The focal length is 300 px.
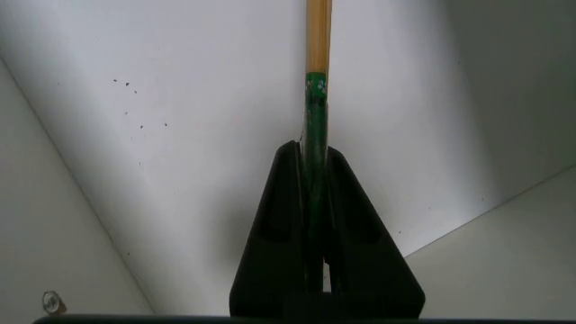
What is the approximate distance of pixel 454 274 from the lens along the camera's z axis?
7.16 inches

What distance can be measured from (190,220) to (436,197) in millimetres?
179

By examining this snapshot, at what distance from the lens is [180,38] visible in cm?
18.1

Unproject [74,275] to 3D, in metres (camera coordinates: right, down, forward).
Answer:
(-0.098, 0.053, 0.135)

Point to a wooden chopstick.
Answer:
[317,36]

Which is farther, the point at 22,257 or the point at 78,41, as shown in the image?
the point at 78,41

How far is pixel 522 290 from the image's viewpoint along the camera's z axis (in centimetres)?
15.3

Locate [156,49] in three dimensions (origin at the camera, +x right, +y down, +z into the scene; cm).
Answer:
(-7.9, -6.7, 17.9)

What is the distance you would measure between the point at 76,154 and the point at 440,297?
227 millimetres

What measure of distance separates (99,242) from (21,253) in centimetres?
5.1

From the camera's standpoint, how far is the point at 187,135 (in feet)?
0.607

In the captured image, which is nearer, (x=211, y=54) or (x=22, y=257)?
(x=22, y=257)

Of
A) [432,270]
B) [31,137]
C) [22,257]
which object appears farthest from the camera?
[432,270]

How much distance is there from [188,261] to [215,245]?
2.0 cm

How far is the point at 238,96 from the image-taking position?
19.1 centimetres

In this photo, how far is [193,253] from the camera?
188 millimetres

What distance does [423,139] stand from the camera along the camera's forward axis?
218mm

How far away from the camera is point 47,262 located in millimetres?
124
